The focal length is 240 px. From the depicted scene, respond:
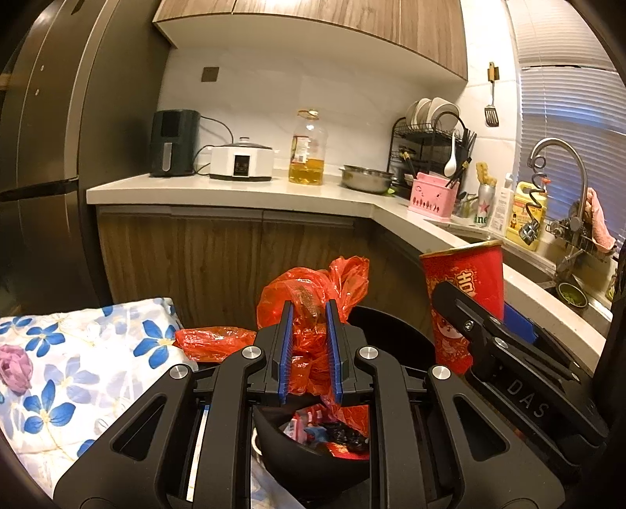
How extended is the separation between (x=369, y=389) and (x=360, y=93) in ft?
4.534

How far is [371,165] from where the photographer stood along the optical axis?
1.250 meters

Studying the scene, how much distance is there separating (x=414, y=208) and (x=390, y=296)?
0.313 meters

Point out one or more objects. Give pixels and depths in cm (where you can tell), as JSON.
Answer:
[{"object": "black trash bin", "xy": [387, 325], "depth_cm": 30.3}, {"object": "crumpled red plastic bag", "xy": [313, 290], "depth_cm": 13.7}, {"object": "L-shaped counter", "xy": [235, 188], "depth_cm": 66.8}, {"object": "blue-flower cloth", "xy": [78, 360]}]

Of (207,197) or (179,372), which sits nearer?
(179,372)

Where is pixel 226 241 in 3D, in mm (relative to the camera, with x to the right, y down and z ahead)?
(-255, -23, 695)

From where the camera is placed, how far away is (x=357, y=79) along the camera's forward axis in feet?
3.435

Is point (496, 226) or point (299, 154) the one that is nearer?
point (496, 226)

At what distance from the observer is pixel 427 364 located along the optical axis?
244 mm

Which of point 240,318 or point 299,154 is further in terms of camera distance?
point 299,154

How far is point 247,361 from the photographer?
72mm

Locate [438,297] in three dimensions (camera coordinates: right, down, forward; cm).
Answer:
(7.4, 2.8, 12.2)

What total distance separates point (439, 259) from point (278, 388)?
0.365 feet

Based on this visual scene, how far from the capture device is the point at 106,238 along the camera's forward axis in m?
0.597

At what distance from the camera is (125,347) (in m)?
0.249

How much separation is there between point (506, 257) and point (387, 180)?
638 millimetres

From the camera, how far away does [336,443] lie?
0.256 m

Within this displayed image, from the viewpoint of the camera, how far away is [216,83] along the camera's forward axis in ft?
3.046
